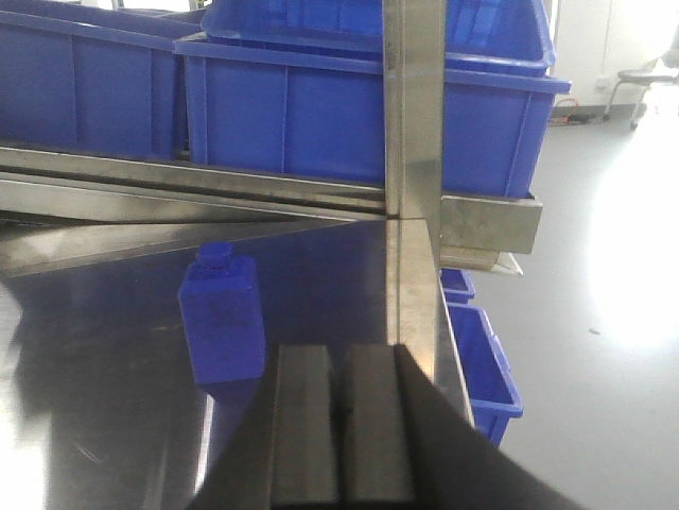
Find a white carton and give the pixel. white carton not visible
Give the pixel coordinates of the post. x=414, y=159
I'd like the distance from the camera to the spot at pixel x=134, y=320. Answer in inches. 16.6 inches
